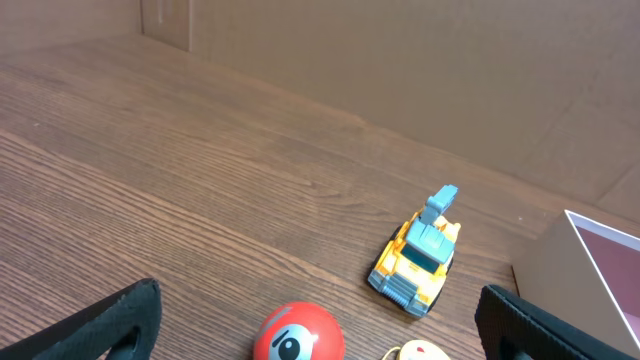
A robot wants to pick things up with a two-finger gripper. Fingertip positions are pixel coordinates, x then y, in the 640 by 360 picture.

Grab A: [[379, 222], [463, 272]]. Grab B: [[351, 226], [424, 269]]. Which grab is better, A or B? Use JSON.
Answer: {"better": "A", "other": "finger_hits_object"}

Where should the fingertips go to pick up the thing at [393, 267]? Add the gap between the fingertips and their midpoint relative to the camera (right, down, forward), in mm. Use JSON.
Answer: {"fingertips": [[384, 232], [458, 277]], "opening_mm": 75, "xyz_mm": [90, 67, 298]}

